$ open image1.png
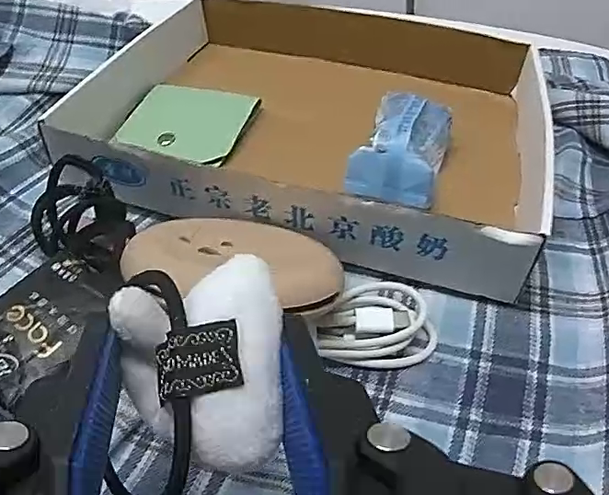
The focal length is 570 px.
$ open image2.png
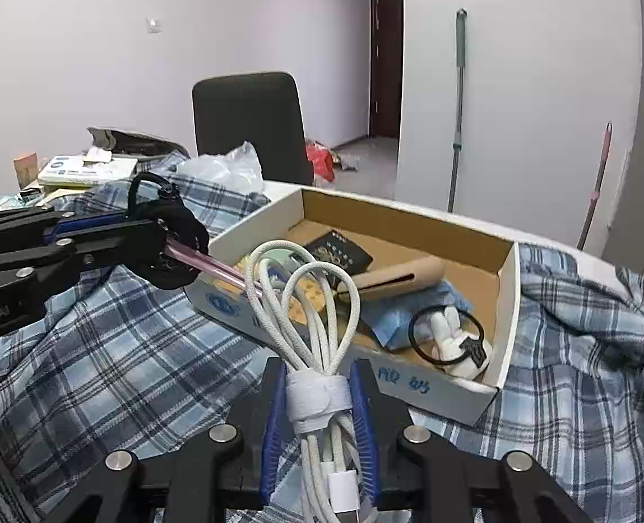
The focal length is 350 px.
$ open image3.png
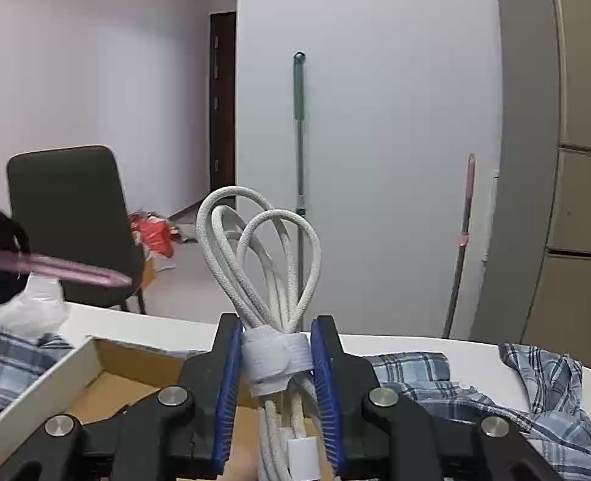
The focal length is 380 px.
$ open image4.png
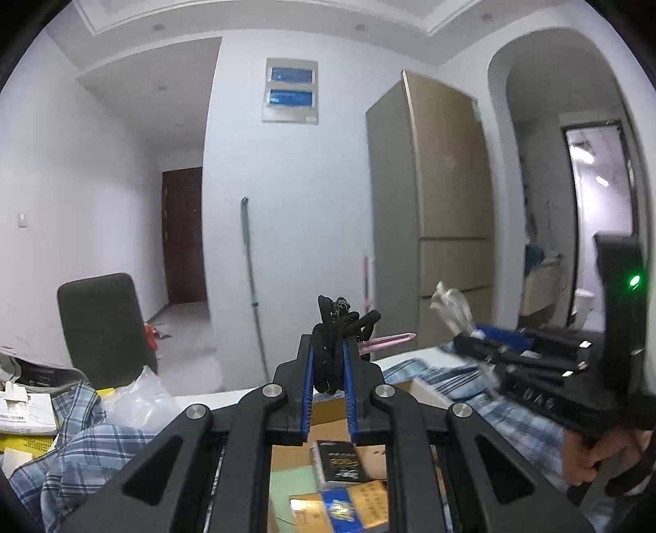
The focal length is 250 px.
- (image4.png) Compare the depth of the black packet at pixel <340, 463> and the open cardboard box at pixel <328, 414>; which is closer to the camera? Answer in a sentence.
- Looking at the black packet at pixel <340, 463> and the open cardboard box at pixel <328, 414>, what sits nearer the lens is the black packet.
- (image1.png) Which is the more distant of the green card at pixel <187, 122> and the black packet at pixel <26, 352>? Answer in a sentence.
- For the green card at pixel <187, 122> versus the black packet at pixel <26, 352>, the deeper object is the green card.
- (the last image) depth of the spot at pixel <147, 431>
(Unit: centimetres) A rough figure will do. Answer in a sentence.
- The spot at pixel <147, 431> appears at a camera distance of 18 cm.
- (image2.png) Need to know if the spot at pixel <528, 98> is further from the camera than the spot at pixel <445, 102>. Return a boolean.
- False
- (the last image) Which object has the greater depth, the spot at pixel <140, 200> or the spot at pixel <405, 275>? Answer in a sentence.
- As for the spot at pixel <140, 200> and the spot at pixel <405, 275>, the farther away is the spot at pixel <140, 200>.
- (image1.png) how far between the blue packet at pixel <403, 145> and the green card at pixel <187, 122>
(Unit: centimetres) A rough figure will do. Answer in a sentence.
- The distance of the blue packet at pixel <403, 145> from the green card at pixel <187, 122> is about 13 cm.
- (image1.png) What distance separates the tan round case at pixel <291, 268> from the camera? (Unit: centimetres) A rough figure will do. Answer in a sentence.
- From the lens, the tan round case at pixel <291, 268> is about 20 cm away.
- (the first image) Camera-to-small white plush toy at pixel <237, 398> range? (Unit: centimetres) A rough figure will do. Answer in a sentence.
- Looking through the camera, the small white plush toy at pixel <237, 398> is about 10 cm away.
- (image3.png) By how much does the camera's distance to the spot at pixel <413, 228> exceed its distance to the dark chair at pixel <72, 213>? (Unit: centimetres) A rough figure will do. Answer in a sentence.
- The spot at pixel <413, 228> sits deeper in the scene than the dark chair at pixel <72, 213>, by 38 cm.
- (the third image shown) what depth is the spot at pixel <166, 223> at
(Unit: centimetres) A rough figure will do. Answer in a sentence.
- The range from the camera to the spot at pixel <166, 223> is 243 cm.
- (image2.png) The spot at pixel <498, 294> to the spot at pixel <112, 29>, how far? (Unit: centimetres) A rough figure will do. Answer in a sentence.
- A string stretched from the spot at pixel <498, 294> to the spot at pixel <112, 29> would measure 189 cm.
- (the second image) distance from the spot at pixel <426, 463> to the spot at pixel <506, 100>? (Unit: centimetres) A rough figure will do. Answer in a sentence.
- Between the spot at pixel <426, 463> and the spot at pixel <506, 100>, the distance is 134 cm.
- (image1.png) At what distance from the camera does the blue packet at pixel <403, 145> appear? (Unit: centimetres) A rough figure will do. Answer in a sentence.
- The blue packet at pixel <403, 145> is at a depth of 26 cm.
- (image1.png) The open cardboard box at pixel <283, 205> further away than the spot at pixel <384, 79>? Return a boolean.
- False
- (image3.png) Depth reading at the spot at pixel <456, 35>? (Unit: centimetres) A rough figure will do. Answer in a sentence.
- The camera is separated from the spot at pixel <456, 35> by 105 cm.
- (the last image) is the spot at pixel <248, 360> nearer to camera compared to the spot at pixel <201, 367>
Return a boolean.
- True
